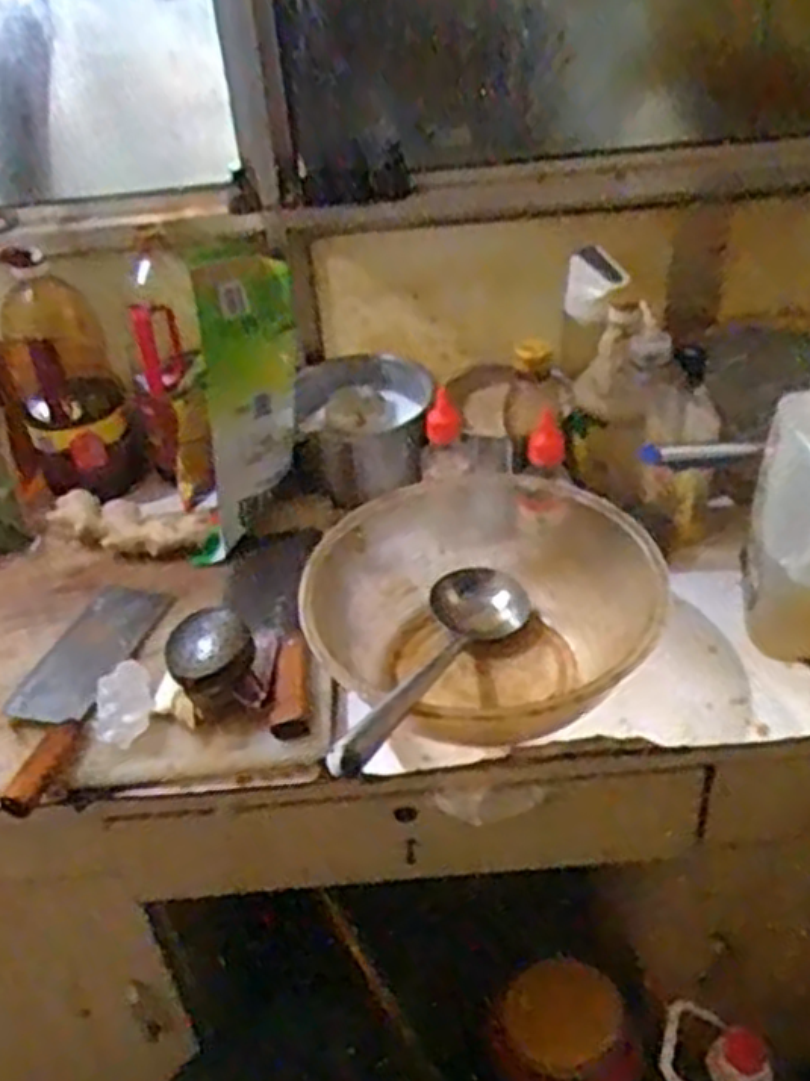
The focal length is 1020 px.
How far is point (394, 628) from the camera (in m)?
0.81
